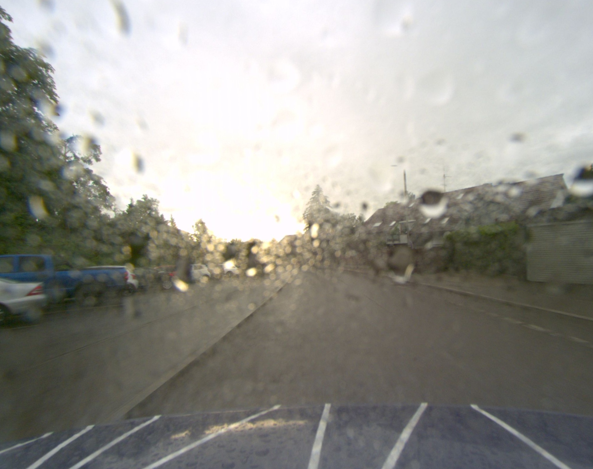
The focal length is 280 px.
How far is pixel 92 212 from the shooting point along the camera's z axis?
110 feet

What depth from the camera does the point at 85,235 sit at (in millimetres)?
29082

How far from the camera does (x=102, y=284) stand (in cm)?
1139

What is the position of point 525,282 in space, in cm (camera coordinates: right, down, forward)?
(922, 191, 1029)

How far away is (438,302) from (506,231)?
798 centimetres

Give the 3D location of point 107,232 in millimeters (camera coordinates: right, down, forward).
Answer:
(-21149, 9, 35377)

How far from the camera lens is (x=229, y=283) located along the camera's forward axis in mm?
22011

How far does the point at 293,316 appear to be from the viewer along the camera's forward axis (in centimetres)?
827

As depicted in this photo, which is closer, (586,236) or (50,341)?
(50,341)

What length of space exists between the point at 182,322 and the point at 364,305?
18.1 ft

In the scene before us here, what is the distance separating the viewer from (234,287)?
18.6 meters

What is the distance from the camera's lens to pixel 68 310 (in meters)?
11.5

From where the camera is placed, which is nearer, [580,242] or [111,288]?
[580,242]

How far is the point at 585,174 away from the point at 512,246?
20.3 ft

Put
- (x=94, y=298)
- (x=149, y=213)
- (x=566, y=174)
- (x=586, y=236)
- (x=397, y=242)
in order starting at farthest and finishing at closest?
1. (x=149, y=213)
2. (x=397, y=242)
3. (x=566, y=174)
4. (x=94, y=298)
5. (x=586, y=236)

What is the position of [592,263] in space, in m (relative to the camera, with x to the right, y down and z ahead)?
(10.14, 0.96, 8.54)

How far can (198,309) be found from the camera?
396 inches

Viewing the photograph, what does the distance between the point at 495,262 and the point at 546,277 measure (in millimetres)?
5310

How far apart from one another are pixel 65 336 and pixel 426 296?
1086cm

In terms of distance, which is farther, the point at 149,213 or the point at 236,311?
the point at 149,213

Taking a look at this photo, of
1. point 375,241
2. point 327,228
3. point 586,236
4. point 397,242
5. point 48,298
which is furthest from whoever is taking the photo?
point 327,228

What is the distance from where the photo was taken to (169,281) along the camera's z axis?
17819mm

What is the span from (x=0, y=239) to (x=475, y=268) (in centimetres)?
2813
